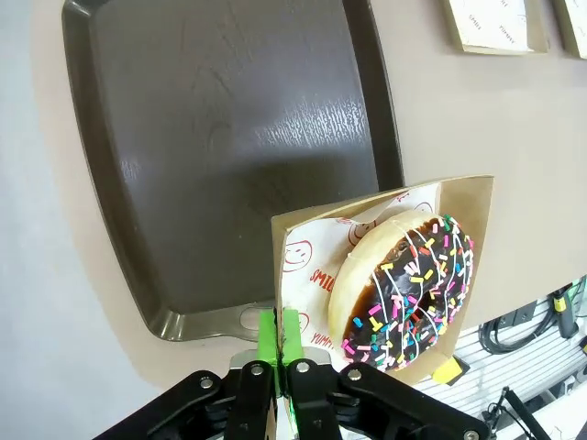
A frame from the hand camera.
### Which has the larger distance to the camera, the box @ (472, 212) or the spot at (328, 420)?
the box @ (472, 212)

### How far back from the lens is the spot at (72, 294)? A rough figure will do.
34 cm

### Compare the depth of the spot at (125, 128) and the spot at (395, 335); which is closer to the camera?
the spot at (395, 335)

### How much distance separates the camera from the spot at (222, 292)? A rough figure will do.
35 cm

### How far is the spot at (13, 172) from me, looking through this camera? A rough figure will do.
29 cm

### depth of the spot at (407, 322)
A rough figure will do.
16 cm

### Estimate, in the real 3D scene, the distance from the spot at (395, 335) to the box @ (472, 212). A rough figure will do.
9 cm

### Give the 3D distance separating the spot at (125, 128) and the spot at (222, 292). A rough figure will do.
20 cm

